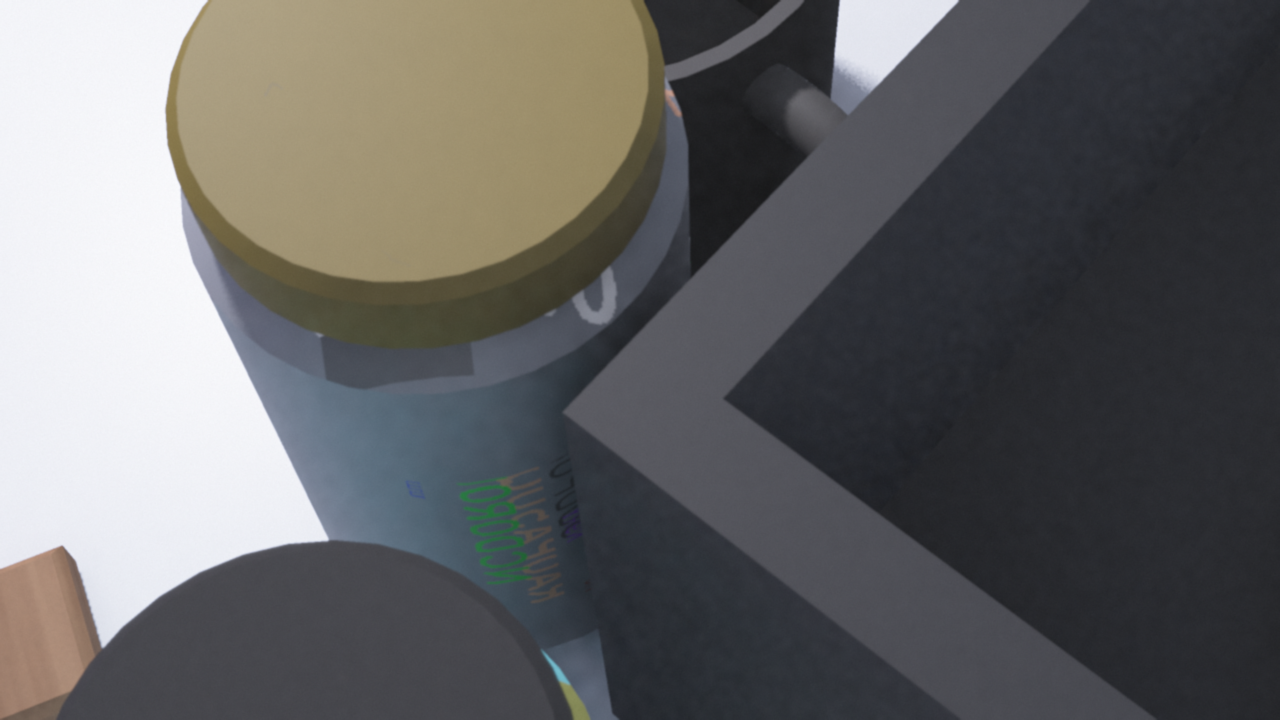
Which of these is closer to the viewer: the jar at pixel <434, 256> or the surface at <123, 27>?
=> the jar at pixel <434, 256>
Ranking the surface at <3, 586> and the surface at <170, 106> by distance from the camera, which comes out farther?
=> the surface at <3, 586>
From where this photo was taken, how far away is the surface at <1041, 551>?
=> about 32.8 cm
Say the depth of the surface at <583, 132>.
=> about 22.3 cm
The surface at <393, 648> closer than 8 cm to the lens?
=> no
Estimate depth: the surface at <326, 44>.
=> about 23.1 cm
